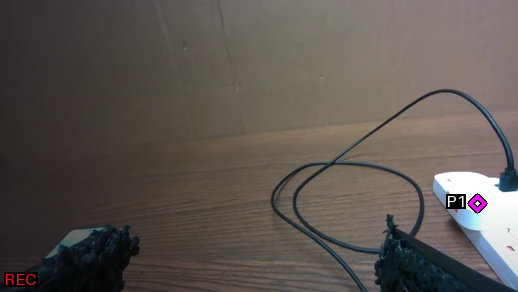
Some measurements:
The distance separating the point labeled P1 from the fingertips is 10.8 in.
